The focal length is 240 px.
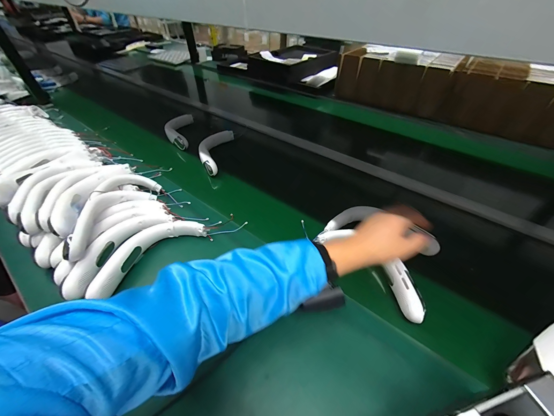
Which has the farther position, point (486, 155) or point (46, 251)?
point (486, 155)

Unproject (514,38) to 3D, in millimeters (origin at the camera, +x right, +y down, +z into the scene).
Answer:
(900, -642, 912)

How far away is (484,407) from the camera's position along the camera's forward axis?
0.231 m

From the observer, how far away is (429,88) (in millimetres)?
980

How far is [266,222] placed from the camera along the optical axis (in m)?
1.073

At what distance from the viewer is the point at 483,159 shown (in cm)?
104.9

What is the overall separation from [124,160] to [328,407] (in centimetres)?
73.5

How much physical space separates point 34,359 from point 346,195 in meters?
1.019

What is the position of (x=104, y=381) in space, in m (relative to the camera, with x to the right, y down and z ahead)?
(-0.138, 0.139, 0.192)

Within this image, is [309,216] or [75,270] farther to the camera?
[309,216]

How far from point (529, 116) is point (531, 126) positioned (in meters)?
0.038

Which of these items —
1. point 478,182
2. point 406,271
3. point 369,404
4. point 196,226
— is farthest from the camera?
point 478,182

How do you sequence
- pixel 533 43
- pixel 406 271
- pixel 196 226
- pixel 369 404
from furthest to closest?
pixel 533 43, pixel 196 226, pixel 406 271, pixel 369 404

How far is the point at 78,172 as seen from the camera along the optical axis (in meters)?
0.617

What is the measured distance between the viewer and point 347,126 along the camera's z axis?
5.297ft

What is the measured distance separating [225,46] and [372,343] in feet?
6.223

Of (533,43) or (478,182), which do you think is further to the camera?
(478,182)

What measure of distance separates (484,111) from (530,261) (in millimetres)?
608

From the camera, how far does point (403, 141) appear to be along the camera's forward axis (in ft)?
4.194

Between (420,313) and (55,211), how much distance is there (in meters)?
0.718

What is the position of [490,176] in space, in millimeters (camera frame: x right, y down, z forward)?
(935, -137, 1054)

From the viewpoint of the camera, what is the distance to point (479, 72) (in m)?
0.861

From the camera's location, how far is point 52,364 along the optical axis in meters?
0.171
